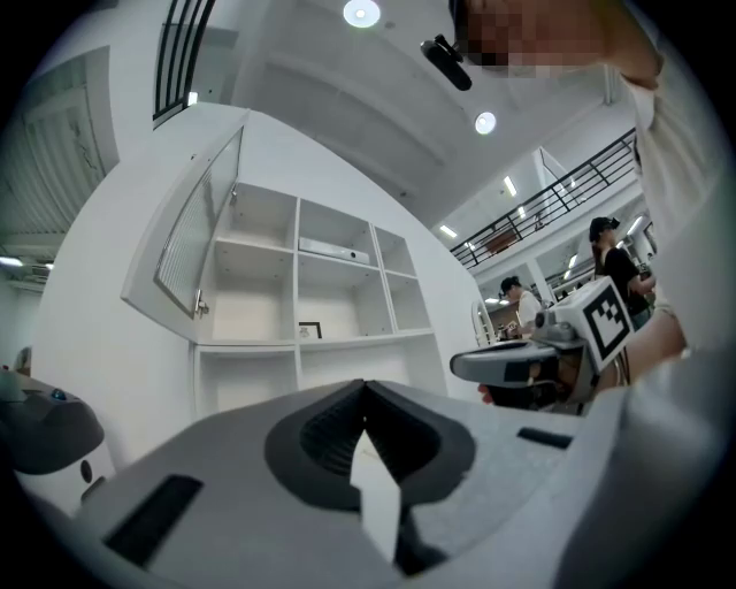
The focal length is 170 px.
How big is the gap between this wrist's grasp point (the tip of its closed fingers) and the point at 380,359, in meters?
0.843

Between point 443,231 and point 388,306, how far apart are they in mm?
5830

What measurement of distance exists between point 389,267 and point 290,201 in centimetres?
71.1

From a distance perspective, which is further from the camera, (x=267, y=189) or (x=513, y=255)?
(x=513, y=255)

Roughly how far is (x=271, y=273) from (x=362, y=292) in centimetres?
44.7

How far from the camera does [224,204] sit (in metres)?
0.437

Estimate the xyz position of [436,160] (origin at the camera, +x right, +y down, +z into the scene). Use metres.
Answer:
(1.982, -3.904, 4.083)

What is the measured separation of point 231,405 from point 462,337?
178.8 cm

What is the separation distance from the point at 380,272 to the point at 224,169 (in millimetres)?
702

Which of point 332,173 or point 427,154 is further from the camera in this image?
point 427,154

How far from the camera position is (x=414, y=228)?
1.945m

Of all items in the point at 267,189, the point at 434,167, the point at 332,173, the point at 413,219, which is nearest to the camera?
the point at 267,189

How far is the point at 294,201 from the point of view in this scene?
703 mm

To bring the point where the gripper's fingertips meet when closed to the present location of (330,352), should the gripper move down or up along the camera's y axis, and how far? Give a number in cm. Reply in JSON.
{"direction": "down", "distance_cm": 20.6}

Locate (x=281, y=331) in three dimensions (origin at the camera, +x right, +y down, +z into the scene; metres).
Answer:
(-0.337, 0.143, 0.629)

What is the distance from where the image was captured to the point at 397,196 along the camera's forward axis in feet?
17.120

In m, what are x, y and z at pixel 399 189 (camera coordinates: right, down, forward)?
(1.014, -3.386, 4.982)

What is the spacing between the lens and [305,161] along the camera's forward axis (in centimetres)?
125.9

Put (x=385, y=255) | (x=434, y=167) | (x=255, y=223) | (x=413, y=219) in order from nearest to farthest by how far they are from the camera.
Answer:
(x=255, y=223)
(x=385, y=255)
(x=413, y=219)
(x=434, y=167)

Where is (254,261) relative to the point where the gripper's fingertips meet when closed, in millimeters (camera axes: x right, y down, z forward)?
(-419, -176, 452)

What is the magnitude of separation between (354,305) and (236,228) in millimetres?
721

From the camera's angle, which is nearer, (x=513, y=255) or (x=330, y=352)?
(x=330, y=352)

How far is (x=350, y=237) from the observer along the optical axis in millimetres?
1018

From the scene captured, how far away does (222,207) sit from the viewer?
0.425 metres

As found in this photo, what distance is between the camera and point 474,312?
192.1cm

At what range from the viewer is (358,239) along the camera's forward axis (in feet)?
3.247

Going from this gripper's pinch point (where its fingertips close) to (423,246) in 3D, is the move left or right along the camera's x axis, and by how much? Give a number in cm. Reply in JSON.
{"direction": "right", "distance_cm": 62.6}
